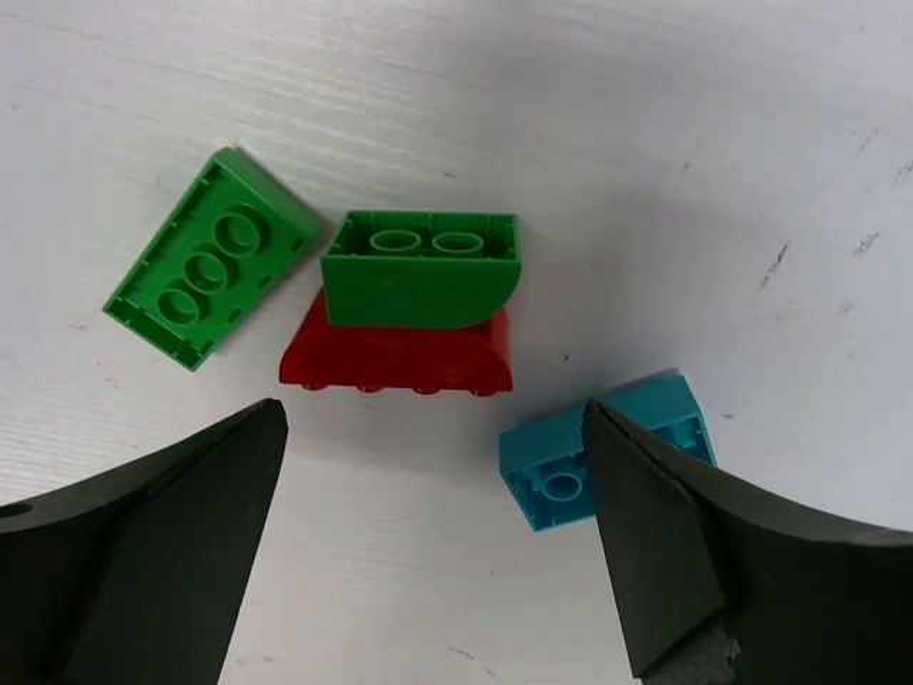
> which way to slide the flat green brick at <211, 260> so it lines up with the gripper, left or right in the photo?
right
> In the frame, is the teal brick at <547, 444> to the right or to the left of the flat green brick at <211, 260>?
right
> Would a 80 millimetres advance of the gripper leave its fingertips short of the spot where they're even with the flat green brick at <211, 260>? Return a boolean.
false
